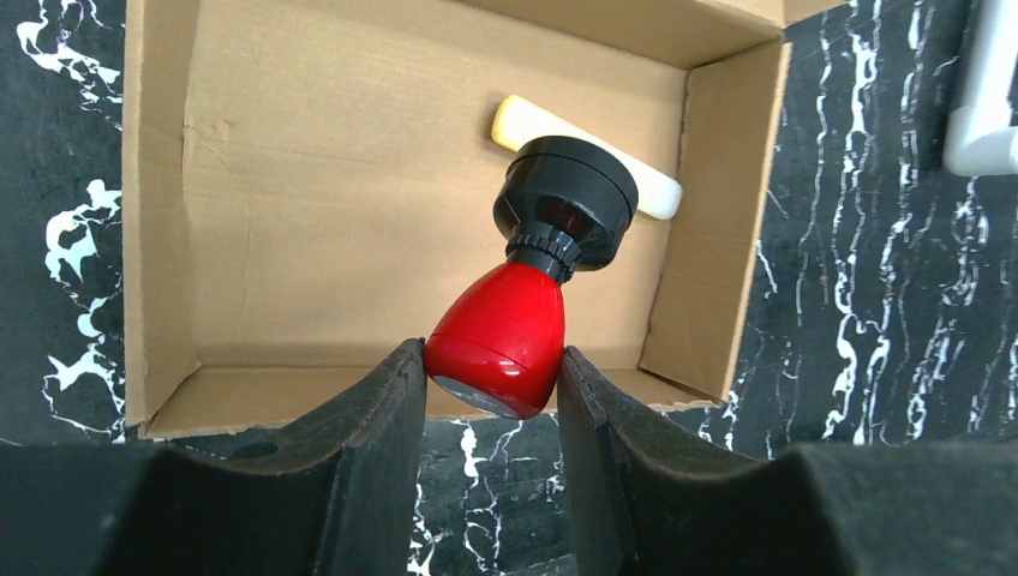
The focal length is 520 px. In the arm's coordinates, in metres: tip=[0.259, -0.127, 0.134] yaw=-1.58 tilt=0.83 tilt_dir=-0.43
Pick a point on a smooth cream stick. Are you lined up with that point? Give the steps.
Smooth cream stick: at (525, 123)
Where the gripper would land if lowered straight down: (491, 354)
Offset right in the image ≈ 0.056 m
Offset up in the image ≈ 0.084 m
Image right, in the arm's axes = (cos(yaw), sin(yaw)) = (cos(-1.58), sin(-1.58)) = (-0.009, -1.000)
Image up, in the arm's axes = (-sin(yaw), cos(yaw)) = (1.000, -0.009)
Move = offset right * image right + offset up * image up = 0.056 * (-0.009, -1.000) + 0.084 * (1.000, -0.009) = (0.083, -0.057) m
Target = tip + move = (0.259, -0.127) + (0.083, -0.057) = (0.342, -0.184) m
Distance to move = sqrt(0.083^2 + (-0.057)^2) = 0.101 m
Lined up (within 0.02 m)? 0.101 >= 0.02, so no
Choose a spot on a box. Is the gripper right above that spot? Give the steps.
Box: at (316, 165)
Where the gripper would land if lowered straight down: (491, 354)
Offset right in the image ≈ -0.037 m
Offset up in the image ≈ 0.063 m
Image right, in the arm's axes = (cos(yaw), sin(yaw)) = (cos(-1.58), sin(-1.58)) = (-0.009, -1.000)
Image up, in the arm's axes = (-sin(yaw), cos(yaw)) = (1.000, -0.009)
Move = offset right * image right + offset up * image up = -0.037 * (-0.009, -1.000) + 0.063 * (1.000, -0.009) = (0.063, 0.036) m
Target = tip + move = (0.259, -0.127) + (0.063, 0.036) = (0.322, -0.091) m
Distance to move = sqrt(0.063^2 + 0.036^2) = 0.073 m
Lined up (within 0.02 m)? 0.073 >= 0.02, so no
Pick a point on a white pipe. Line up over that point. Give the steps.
White pipe: at (981, 147)
Where the gripper would land if lowered straight down: (491, 354)
Offset right in the image ≈ 0.416 m
Offset up in the image ≈ 0.091 m
Image right, in the arm's axes = (cos(yaw), sin(yaw)) = (cos(-1.58), sin(-1.58)) = (-0.009, -1.000)
Image up, in the arm's axes = (-sin(yaw), cos(yaw)) = (1.000, -0.009)
Move = offset right * image right + offset up * image up = 0.416 * (-0.009, -1.000) + 0.091 * (1.000, -0.009) = (0.087, -0.417) m
Target = tip + move = (0.259, -0.127) + (0.087, -0.417) = (0.346, -0.544) m
Distance to move = sqrt(0.087^2 + (-0.417)^2) = 0.426 m
Lined up already (within 0.02 m)? 0.426 >= 0.02, so no
